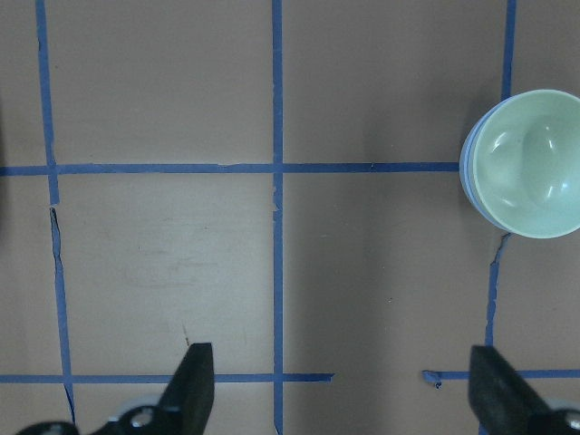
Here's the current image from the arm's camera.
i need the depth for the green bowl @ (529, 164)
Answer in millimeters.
443 millimeters
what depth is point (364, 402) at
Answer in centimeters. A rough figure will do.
49 centimeters
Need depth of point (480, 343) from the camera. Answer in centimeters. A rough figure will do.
49 centimeters
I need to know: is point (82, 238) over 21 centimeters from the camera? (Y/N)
Y
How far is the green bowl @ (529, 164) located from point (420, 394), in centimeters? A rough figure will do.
29 centimeters
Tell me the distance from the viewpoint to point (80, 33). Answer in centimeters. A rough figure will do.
43 centimeters
